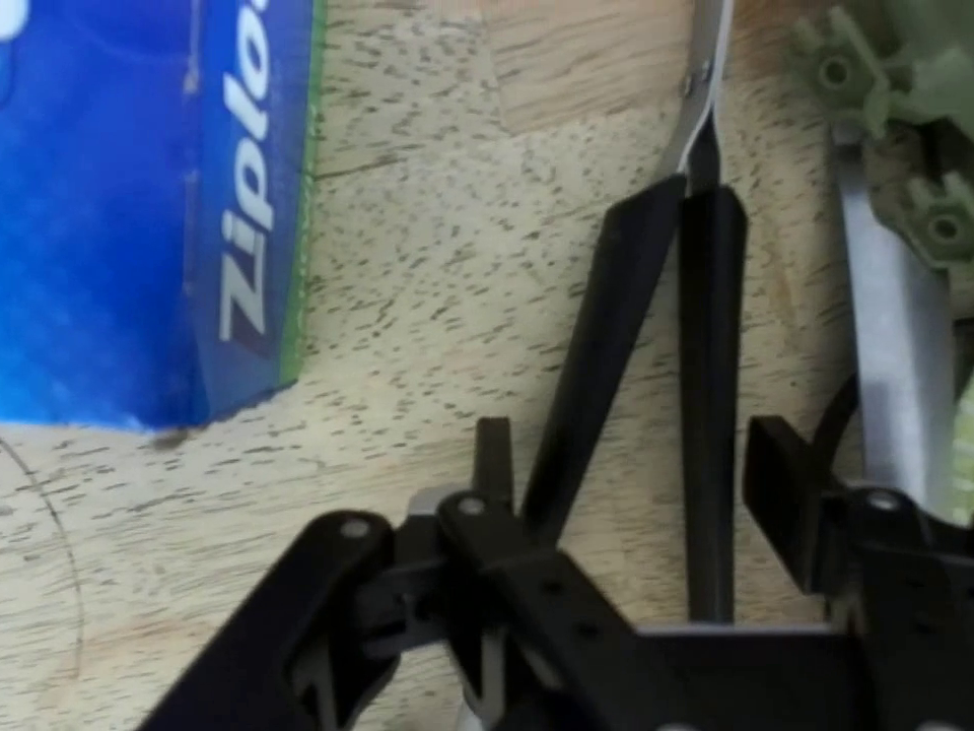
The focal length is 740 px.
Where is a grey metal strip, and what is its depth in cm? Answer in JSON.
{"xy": [901, 356], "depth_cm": 16.7}
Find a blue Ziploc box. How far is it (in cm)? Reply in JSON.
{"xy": [75, 223], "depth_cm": 9.0}
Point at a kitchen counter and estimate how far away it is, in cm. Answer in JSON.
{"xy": [409, 304], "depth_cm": 17.0}
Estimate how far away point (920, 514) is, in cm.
12.0
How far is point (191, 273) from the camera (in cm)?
9.5
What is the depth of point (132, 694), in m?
0.173
